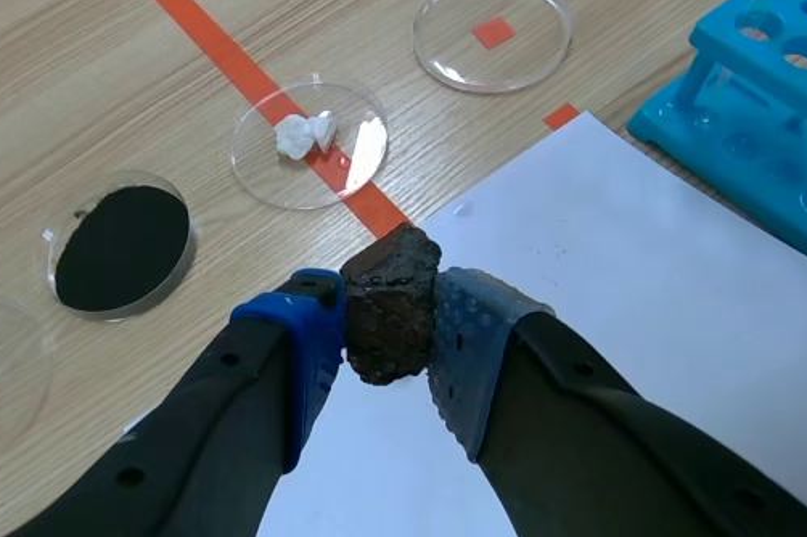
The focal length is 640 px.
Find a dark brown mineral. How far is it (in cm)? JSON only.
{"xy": [391, 278], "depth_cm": 13.9}
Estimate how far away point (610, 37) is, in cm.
36.6
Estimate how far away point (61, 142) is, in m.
0.395
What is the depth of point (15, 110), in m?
0.412
